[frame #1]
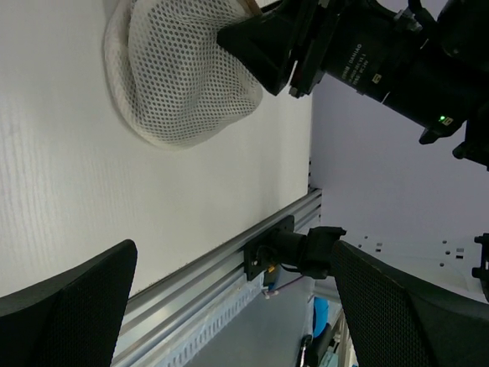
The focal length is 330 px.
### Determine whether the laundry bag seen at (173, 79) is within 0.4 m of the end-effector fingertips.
Yep

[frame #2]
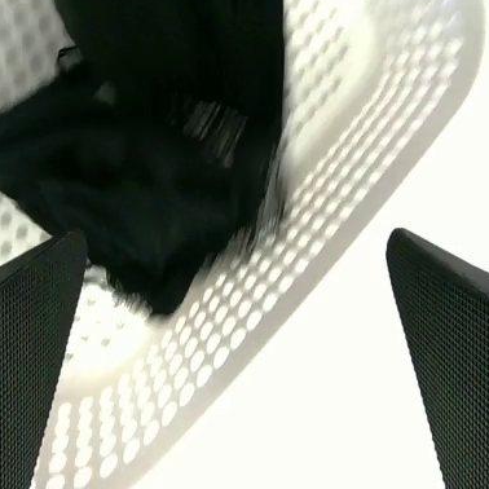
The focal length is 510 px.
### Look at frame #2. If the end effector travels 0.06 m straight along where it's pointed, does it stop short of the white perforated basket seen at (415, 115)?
Yep

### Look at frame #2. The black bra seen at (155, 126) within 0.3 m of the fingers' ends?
Yep

